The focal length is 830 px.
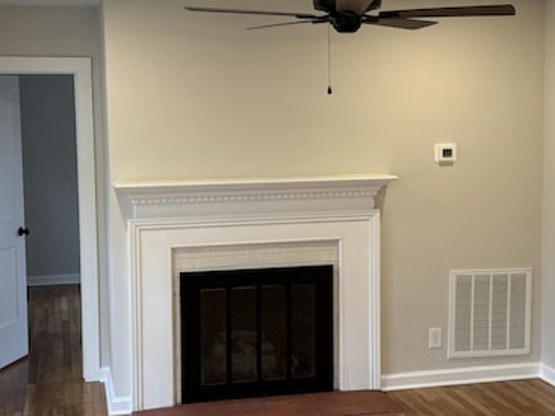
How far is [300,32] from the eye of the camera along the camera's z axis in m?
4.94

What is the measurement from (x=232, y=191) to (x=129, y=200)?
1.94 feet

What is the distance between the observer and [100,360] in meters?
5.52

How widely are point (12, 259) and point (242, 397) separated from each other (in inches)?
78.0

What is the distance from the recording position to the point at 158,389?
16.1 ft

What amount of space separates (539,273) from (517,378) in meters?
0.71

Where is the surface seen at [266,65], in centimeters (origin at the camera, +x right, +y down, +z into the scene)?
(-6, -85, 493)

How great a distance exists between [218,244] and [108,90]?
3.61 feet

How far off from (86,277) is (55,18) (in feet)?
5.43

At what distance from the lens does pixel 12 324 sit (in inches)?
231

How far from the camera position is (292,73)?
196 inches

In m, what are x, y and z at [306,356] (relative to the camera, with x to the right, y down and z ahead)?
(0.18, 0.92, 5.15)

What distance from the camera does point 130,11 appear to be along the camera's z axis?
470 centimetres

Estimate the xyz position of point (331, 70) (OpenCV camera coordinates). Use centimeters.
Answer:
(33, -84, 500)

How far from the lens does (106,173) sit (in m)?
5.08

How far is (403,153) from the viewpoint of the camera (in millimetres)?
5146

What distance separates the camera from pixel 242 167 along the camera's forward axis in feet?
16.3

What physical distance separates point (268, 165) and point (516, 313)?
6.28 ft
